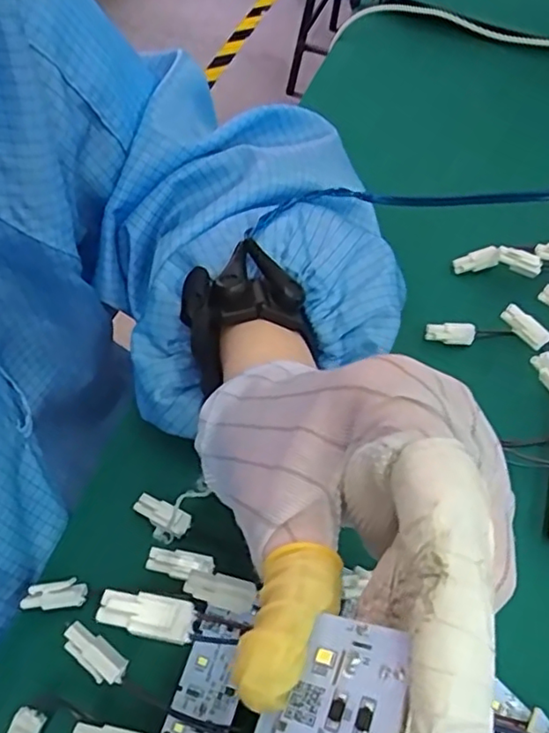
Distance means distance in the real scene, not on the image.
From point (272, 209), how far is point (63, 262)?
0.326 ft

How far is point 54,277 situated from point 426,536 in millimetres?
226

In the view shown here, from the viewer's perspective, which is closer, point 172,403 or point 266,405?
point 266,405

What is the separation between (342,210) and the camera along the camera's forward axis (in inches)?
11.37

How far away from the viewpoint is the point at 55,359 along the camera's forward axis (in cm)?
32.4

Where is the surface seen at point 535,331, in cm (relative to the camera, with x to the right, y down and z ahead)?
(12.9, -1.7, 29.1)

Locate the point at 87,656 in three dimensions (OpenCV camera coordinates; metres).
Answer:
(-0.068, 0.106, 0.219)

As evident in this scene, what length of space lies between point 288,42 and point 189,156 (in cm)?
199.9

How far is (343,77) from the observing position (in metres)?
0.716

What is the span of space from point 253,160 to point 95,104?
0.076m

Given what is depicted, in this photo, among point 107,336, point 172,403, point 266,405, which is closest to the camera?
point 266,405

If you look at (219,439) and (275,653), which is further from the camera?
(219,439)

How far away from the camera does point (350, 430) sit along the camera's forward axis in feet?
0.486

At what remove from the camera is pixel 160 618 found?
0.528 feet

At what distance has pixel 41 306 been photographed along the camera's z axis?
0.295 m

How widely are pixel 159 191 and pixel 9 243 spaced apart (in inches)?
3.13

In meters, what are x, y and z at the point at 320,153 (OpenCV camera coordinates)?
(0.026, -0.120, 0.341)

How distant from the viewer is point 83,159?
292 mm

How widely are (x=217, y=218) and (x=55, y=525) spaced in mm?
162

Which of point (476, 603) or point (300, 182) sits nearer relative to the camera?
point (476, 603)

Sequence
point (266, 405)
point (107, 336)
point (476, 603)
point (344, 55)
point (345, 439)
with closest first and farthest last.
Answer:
point (476, 603), point (345, 439), point (266, 405), point (107, 336), point (344, 55)

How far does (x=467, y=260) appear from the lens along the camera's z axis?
0.354m

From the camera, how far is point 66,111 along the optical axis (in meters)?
0.269
